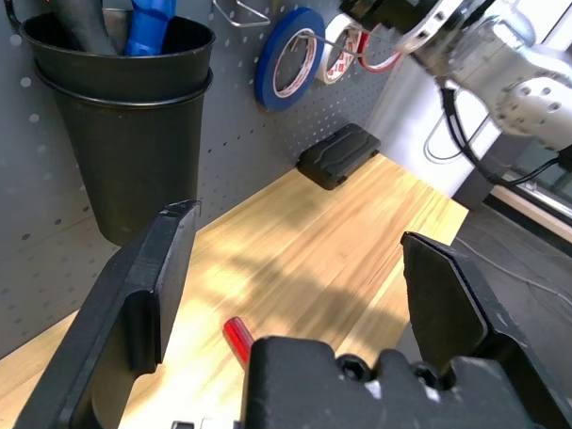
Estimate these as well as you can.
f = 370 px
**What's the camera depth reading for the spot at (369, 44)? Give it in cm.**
60.2 cm

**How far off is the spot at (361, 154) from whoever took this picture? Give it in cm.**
70.7 cm

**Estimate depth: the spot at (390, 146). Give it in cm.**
113.0 cm

